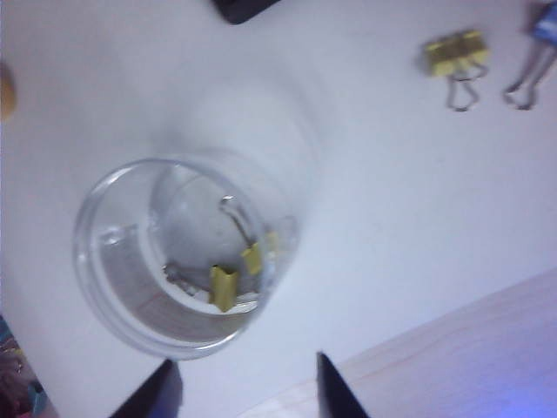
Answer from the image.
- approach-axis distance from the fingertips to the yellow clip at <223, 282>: 0.123 meters
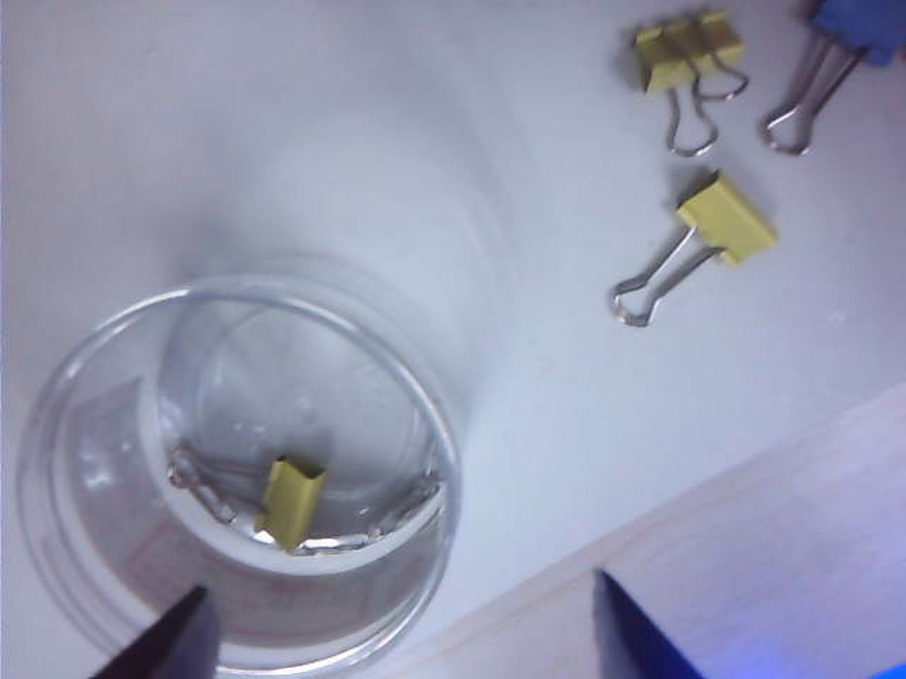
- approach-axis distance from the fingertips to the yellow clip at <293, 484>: 0.090 meters
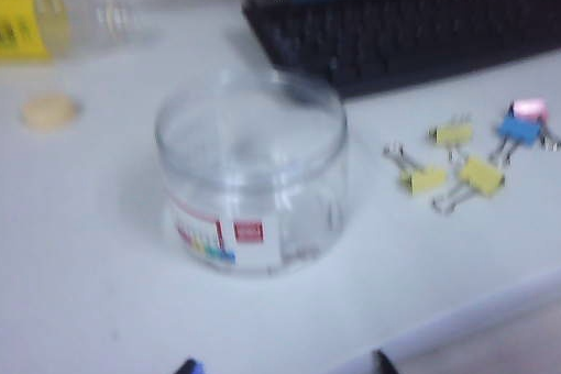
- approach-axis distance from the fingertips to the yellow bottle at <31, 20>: 0.347 meters
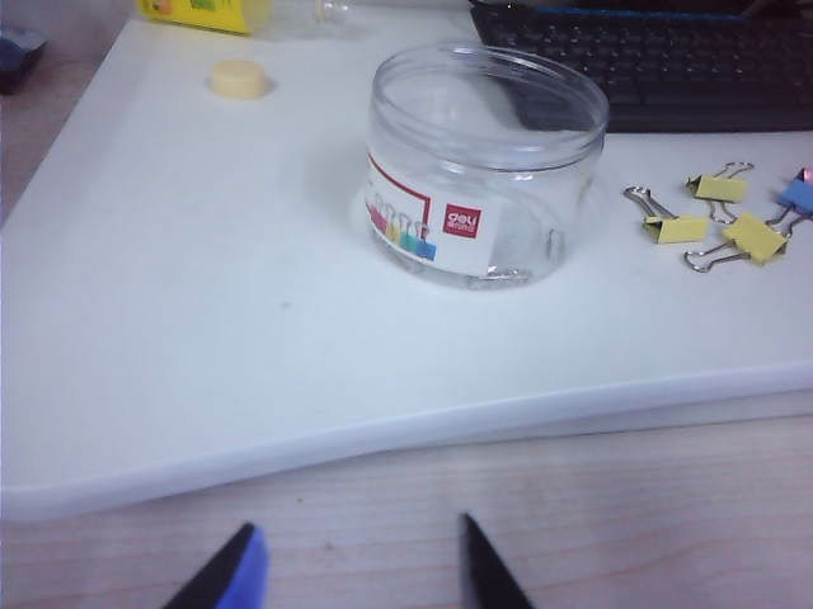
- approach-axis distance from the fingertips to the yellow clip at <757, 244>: 0.195 meters
